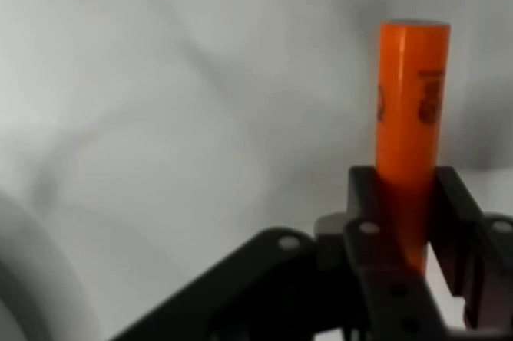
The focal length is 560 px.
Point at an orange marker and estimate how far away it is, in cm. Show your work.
Location: (412, 38)
Endpoints: (376, 141), (437, 147)
Size in pixels = √((437 − 376)² + (147 − 141)²) = 61 px
True size ≈ 1.7 cm
Distance from the camera = focal length × true size / size in pixels = 560 × 1.7 / 61 = 15.6 cm
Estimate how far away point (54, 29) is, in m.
0.206
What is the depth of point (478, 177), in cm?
20.5
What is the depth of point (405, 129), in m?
0.157
